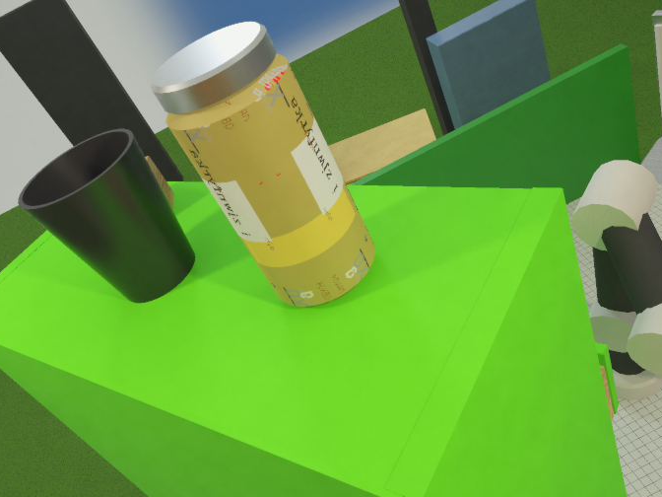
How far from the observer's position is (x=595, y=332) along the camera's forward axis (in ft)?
2.687

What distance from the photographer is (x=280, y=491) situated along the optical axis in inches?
13.15

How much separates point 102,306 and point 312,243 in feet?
0.683

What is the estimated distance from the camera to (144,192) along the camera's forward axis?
1.274 feet

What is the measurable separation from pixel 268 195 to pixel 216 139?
0.123 feet

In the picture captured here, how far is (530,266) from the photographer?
311mm

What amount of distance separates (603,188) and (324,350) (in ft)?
1.599

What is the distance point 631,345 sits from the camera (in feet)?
2.092

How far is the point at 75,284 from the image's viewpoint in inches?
19.15

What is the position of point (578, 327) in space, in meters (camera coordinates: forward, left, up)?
(0.387, -0.159, -0.051)

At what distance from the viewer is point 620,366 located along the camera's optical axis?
2.819ft

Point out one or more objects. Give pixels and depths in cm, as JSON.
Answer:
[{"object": "jar", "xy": [266, 163], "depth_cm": 28.6}, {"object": "cup", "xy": [112, 215], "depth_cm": 37.4}]

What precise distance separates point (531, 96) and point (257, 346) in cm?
89.1

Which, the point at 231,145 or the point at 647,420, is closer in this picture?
the point at 231,145

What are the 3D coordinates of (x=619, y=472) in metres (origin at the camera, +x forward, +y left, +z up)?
(0.515, -0.246, -0.191)

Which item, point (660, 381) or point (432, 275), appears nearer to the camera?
point (432, 275)

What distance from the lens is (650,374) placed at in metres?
0.852
